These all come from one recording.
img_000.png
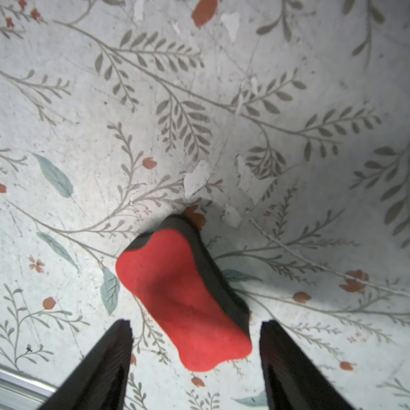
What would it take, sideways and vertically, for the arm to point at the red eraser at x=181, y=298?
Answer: Left 0.8cm, up 0.6cm.
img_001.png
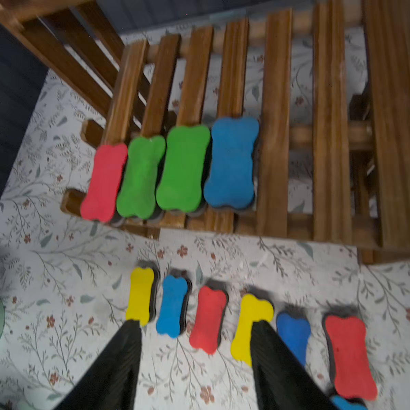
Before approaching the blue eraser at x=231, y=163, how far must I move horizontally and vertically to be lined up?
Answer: Right 2.5cm, up 3.2cm.
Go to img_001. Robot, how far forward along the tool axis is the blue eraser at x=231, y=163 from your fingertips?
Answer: 11.0cm.
